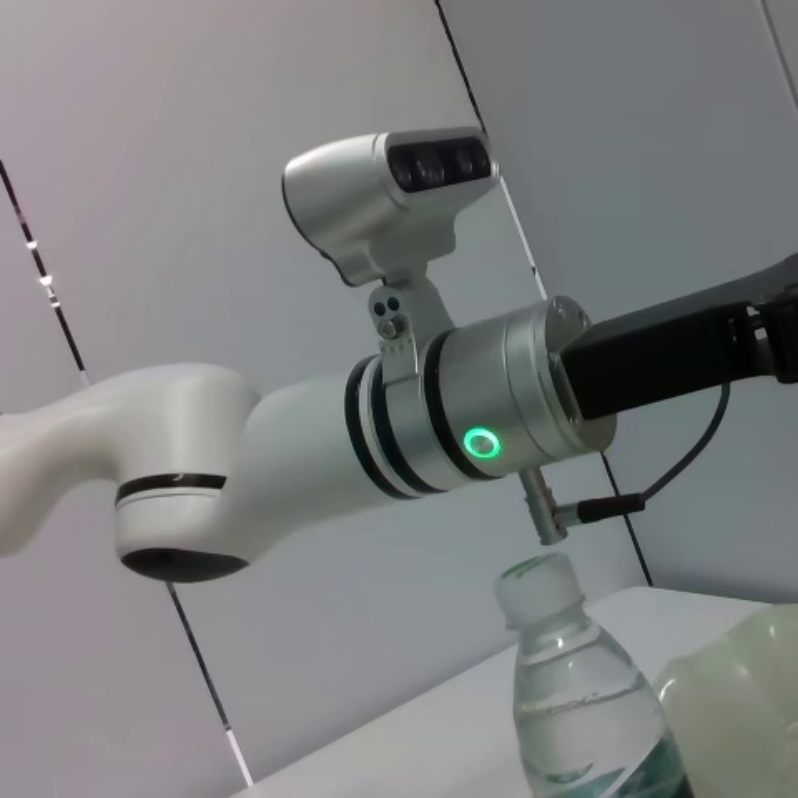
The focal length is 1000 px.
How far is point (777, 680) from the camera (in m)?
0.581
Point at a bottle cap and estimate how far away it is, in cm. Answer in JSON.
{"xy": [537, 589], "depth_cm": 38.4}
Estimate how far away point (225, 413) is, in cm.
43.2
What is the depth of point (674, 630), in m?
0.809
